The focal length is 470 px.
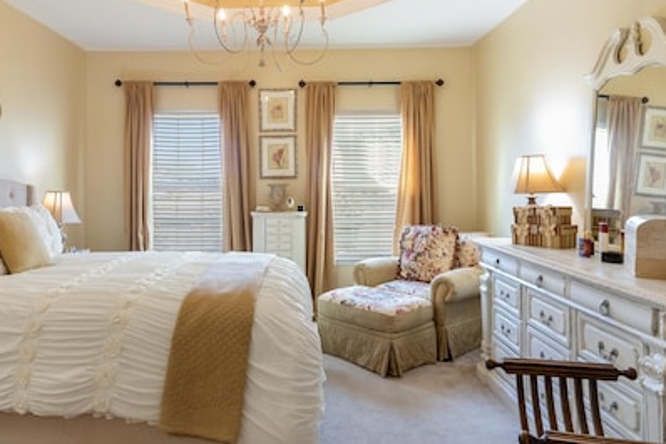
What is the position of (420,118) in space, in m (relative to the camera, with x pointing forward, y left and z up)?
(4.87, -0.85, 1.06)

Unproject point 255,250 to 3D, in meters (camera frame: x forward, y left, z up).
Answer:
(4.68, 0.80, -0.27)

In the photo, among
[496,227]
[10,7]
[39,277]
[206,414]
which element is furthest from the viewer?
[496,227]

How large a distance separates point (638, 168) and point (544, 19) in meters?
1.50

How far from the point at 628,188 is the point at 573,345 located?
0.91 meters

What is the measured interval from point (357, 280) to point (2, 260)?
9.11 feet

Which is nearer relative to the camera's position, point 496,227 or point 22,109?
point 22,109

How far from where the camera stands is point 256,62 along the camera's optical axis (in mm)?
4720

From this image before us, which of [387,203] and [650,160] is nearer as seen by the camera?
[650,160]

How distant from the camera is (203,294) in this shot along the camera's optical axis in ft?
6.88

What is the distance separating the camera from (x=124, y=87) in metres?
4.58

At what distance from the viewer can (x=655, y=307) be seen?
187cm

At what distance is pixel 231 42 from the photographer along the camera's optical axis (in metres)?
4.42

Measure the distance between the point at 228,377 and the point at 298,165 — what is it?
3.19 meters

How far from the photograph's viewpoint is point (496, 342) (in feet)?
11.1

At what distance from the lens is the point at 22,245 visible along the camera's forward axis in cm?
256

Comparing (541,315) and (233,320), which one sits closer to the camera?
(233,320)

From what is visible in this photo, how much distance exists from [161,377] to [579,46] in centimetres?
312

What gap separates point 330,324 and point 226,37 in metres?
2.76

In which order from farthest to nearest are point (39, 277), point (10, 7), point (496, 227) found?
1. point (496, 227)
2. point (10, 7)
3. point (39, 277)

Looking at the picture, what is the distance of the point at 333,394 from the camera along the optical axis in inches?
124

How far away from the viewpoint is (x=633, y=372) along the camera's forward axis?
1.69 meters

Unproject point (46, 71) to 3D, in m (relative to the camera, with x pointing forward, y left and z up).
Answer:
(3.79, 2.55, 1.33)
